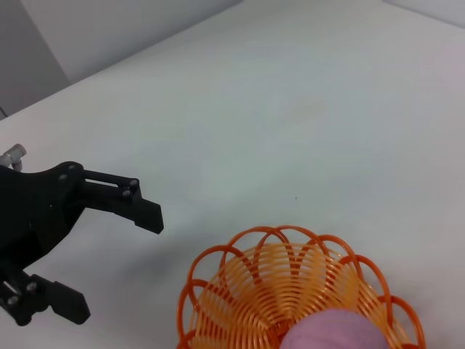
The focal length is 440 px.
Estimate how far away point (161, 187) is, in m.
0.414
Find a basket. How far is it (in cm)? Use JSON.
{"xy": [272, 285], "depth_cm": 28.1}
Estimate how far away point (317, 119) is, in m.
0.423
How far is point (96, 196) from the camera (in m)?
0.261
